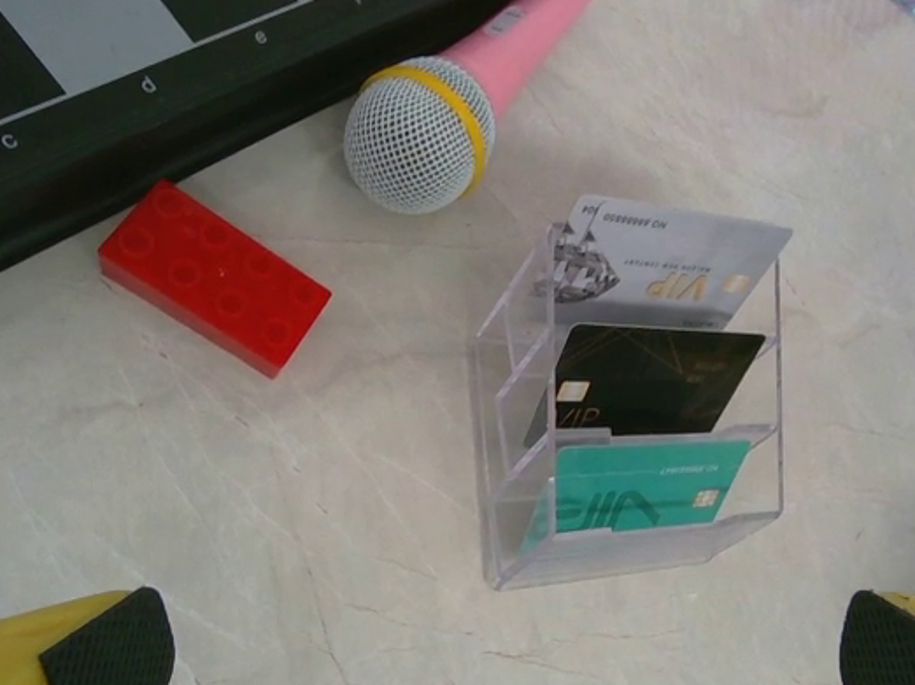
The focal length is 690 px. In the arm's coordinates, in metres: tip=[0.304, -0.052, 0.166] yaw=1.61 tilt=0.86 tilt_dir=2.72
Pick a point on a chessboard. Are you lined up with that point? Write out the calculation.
Chessboard: at (114, 67)
Where the gripper would land if it went straight down: (291, 599)
Gap right in the picture ≈ -0.069 m
Gap up in the picture ≈ 0.146 m
Picture right, in the arm's axes = (cos(yaw), sin(yaw)) = (cos(1.61), sin(1.61)) = (-0.039, 0.999)
Picture up, in the arm's axes = (-sin(yaw), cos(yaw)) = (-0.999, -0.039)
Move = gap right × picture right + gap up × picture up = -0.069 × (-0.039, 0.999) + 0.146 × (-0.999, -0.039) = (-0.143, -0.075) m
Goal = tip + move = (0.304, -0.052) + (-0.143, -0.075) = (0.161, -0.127) m
Distance to move = √((-0.143)² + (-0.075)²) = 0.161 m
Lined up (within 0.02 m)? 0.161 ≥ 0.02, so no
